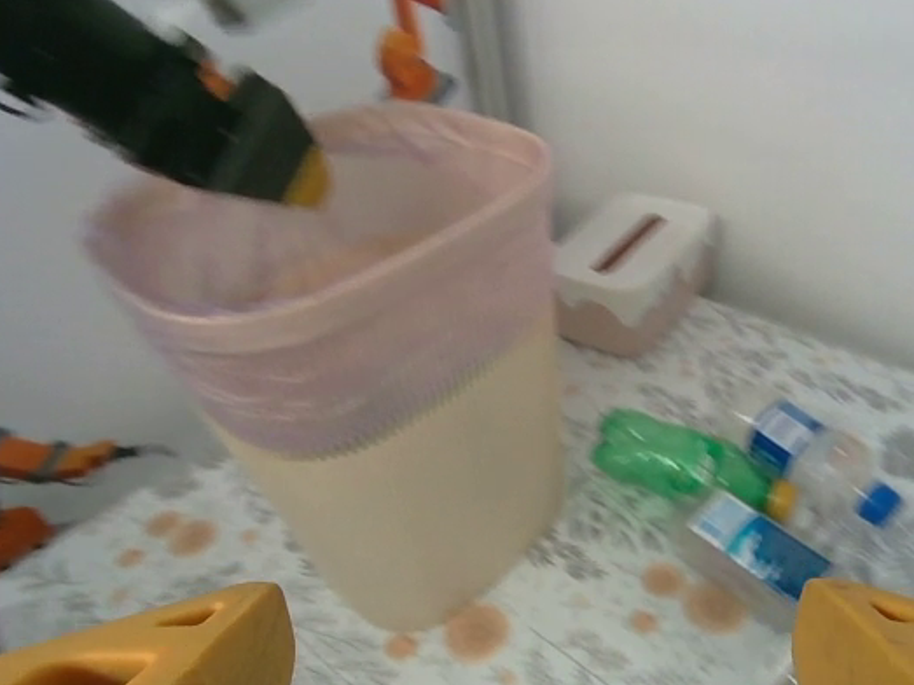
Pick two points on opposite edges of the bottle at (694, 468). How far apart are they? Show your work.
Physical span ≈ 15.7 cm
Endpoints: (601, 437), (795, 502)
Span in pixels = √((795 − 601)² + (502 − 437)²) = 205 px
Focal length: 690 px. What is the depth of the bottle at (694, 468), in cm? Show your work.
Distance from the camera = focal length × physical span ÷ span in pixels = 690 × 15.7 ÷ 205 = 52.8 cm
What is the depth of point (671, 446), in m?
0.539
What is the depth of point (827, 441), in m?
0.528
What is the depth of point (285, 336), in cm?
32.4
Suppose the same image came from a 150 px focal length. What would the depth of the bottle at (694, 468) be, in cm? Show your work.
Distance from the camera = focal length × physical span ÷ span in pixels = 150 × 15.7 ÷ 205 = 11.5 cm
